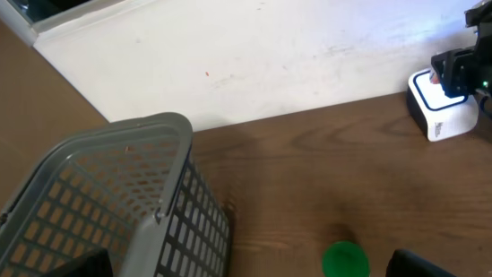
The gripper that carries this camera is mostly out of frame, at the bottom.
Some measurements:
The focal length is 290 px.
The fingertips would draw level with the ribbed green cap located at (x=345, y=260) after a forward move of 24 cm.
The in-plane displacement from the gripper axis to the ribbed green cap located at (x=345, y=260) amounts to 14 cm to the right and 24 cm down.
